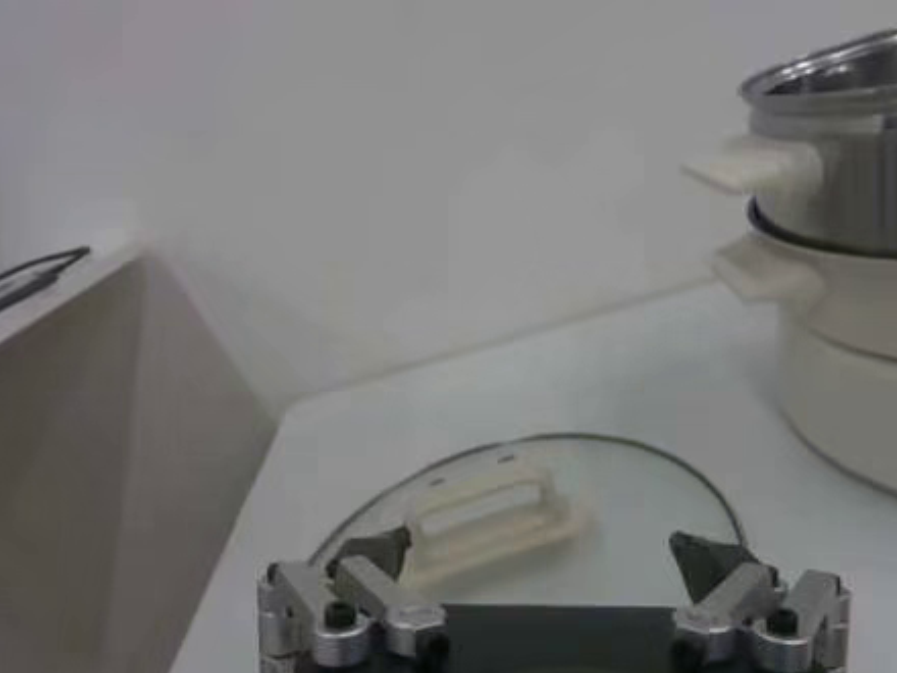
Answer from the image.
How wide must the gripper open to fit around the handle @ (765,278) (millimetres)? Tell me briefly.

A grasp on the handle @ (765,278) requires a jaw opening of about 34 mm.

